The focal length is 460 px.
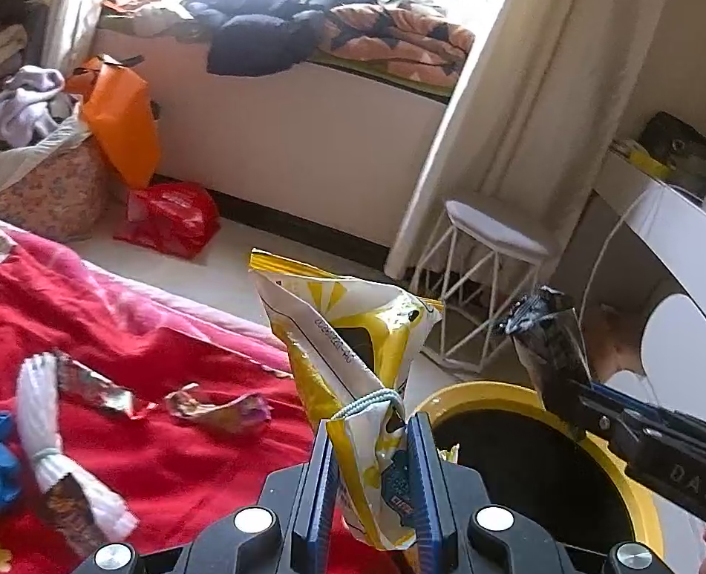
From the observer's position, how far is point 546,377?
0.204 meters

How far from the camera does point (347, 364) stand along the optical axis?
13.6 cm

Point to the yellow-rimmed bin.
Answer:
[632, 491]

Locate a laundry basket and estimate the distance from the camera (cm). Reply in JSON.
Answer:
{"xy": [41, 180], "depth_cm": 111.7}

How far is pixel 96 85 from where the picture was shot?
1162 mm

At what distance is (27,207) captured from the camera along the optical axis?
3.694ft

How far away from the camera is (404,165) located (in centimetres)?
148.1

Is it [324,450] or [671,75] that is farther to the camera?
[671,75]

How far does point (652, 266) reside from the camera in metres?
1.313

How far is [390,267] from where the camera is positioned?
137.2cm

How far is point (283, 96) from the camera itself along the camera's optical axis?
4.719 feet

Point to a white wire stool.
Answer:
[490,269]

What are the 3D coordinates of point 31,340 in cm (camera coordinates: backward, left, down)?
(-30.8, 26.6, 3.8)

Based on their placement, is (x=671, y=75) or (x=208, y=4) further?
(x=208, y=4)

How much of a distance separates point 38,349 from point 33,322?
0.036 metres

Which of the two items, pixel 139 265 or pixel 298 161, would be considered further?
pixel 298 161

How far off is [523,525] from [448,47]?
146.4 centimetres

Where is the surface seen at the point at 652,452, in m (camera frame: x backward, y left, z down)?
(-0.129, -0.107, 0.057)

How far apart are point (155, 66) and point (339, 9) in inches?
27.58

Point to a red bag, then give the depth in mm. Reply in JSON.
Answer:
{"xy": [171, 217], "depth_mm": 1401}

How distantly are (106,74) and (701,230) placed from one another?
1.614 m
